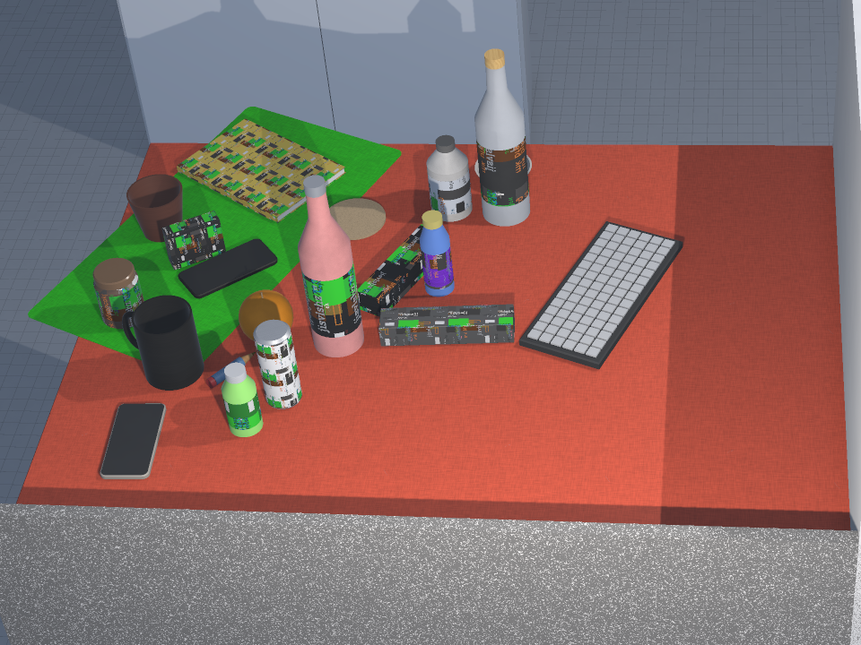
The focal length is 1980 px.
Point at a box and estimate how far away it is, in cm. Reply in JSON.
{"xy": [447, 325], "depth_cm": 291.3}
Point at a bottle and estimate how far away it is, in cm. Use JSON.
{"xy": [501, 149], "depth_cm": 303.0}
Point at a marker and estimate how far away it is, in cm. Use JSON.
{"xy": [221, 374], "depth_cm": 290.9}
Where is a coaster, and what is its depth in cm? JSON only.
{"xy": [359, 217], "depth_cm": 317.2}
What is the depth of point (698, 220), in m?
3.100
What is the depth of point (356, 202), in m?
3.200
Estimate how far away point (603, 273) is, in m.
3.001
